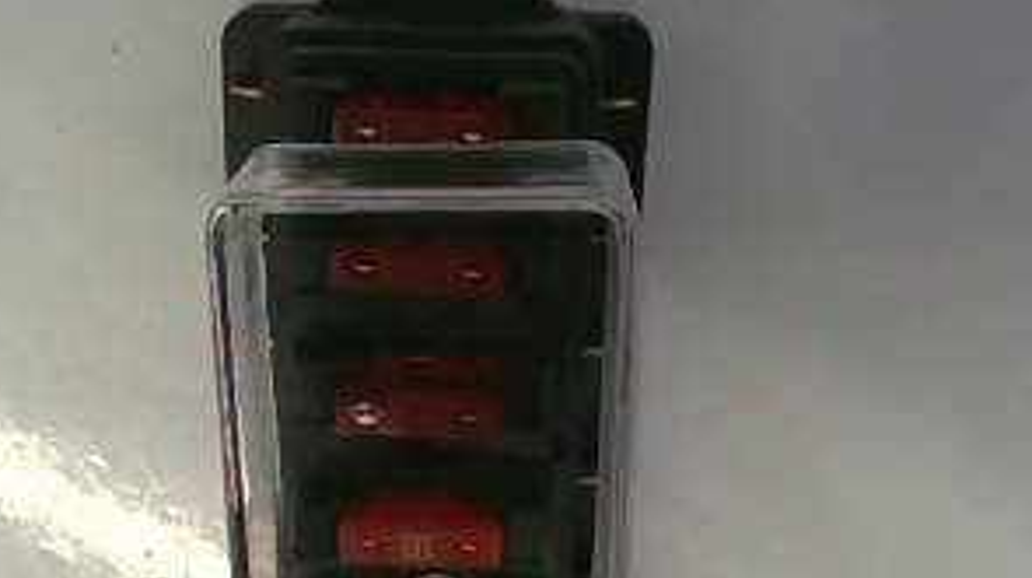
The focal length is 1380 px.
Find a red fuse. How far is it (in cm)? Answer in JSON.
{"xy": [404, 530], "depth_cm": 14.6}
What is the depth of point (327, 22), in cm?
15.3
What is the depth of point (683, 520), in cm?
19.5
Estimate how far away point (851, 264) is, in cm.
17.9
